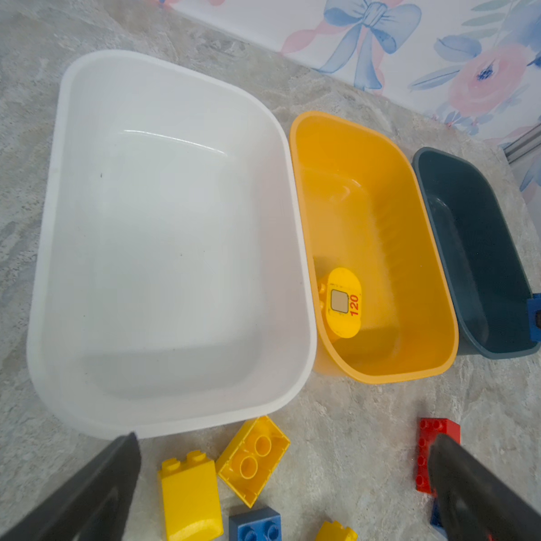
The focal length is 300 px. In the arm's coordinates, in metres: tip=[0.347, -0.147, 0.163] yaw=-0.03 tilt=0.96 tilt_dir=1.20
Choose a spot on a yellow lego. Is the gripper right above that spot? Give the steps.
Yellow lego: at (189, 483)
Spot straight below the gripper: (189, 436)
Error right in the image ≈ -0.003 m
Error up in the image ≈ -0.023 m
Image right, in the arm's axes = (cos(yaw), sin(yaw)) = (cos(-0.03), sin(-0.03)) = (1.000, -0.030)
Image up, in the arm's axes = (-sin(yaw), cos(yaw)) = (0.030, 1.000)
Move = error right × image right + error up × image up = -0.003 × (1.000, -0.030) + (-0.023) × (0.030, 1.000) = (-0.004, -0.023) m
New position = tip + move = (0.347, -0.147) + (-0.004, -0.023) = (0.343, -0.170) m
Length of the move = √((-0.004)² + (-0.023)²) = 0.023 m
Lined up (within 0.02 m)? 0.023 ≥ 0.02, so no
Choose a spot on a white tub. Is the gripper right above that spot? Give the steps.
White tub: at (174, 341)
Spot straight below the gripper: (189, 436)
Error right in the image ≈ -0.019 m
Error up in the image ≈ 0.061 m
Image right, in the arm's axes = (cos(yaw), sin(yaw)) = (cos(-0.03), sin(-0.03)) = (1.000, -0.030)
Image up, in the arm's axes = (-sin(yaw), cos(yaw)) = (0.030, 1.000)
Move = error right × image right + error up × image up = -0.019 × (1.000, -0.030) + 0.061 × (0.030, 1.000) = (-0.017, 0.062) m
New position = tip + move = (0.347, -0.147) + (-0.017, 0.062) = (0.330, -0.085) m
Length of the move = √((-0.017)² + 0.062²) = 0.064 m
Lined up (within 0.02 m)? 0.064 ≥ 0.02, so no
